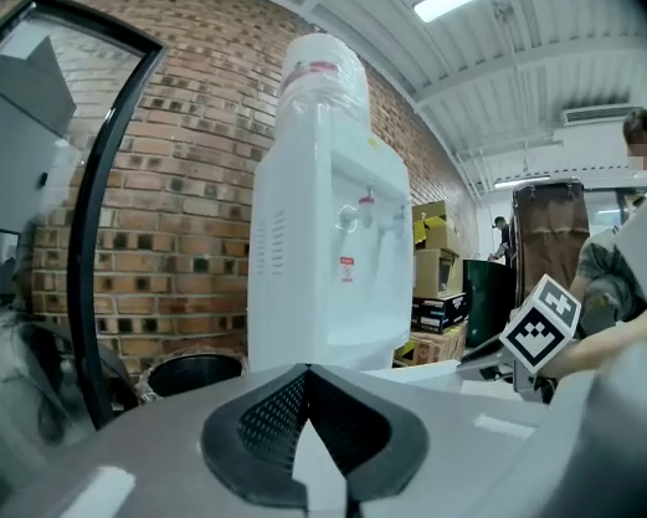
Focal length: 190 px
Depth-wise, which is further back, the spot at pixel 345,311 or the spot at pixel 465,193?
spot at pixel 465,193
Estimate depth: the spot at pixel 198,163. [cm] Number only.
48.6
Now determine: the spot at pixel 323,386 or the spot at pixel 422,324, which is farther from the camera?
spot at pixel 422,324
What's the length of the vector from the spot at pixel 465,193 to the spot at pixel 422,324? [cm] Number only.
392.5
